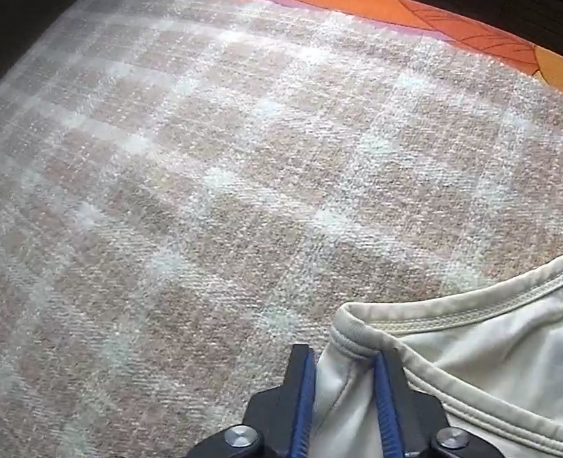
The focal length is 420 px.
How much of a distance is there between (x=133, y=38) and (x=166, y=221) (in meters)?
0.125

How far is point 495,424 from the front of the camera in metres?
0.106

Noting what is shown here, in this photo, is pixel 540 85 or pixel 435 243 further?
pixel 540 85

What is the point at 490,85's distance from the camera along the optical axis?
0.517 ft

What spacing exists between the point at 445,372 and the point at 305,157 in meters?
0.091

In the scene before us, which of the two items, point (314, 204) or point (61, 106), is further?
point (61, 106)

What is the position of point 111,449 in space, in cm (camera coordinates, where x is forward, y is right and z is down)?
(12.2, -6.2, 7.5)

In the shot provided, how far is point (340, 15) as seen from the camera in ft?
0.617

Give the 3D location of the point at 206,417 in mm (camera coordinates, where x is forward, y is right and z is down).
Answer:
(123, -25, 59)

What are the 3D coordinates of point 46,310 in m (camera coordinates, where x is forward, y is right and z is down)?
(0.149, -0.097, 0.031)

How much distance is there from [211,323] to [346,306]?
4.5cm

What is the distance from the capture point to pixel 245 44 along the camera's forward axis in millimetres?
189

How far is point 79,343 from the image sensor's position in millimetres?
140

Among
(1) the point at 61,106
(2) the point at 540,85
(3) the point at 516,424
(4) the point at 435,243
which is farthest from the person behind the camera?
(1) the point at 61,106

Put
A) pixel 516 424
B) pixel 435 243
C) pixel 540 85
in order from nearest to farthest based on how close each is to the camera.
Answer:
1. pixel 516 424
2. pixel 435 243
3. pixel 540 85

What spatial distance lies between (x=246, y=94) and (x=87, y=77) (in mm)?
101

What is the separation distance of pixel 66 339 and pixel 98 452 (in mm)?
44

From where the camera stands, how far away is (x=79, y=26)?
232mm

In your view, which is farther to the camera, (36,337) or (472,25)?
(472,25)

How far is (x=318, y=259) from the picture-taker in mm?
138

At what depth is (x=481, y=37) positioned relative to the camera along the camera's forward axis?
0.172 meters

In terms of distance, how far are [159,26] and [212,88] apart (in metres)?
0.071

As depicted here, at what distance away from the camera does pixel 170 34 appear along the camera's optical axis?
20.4cm
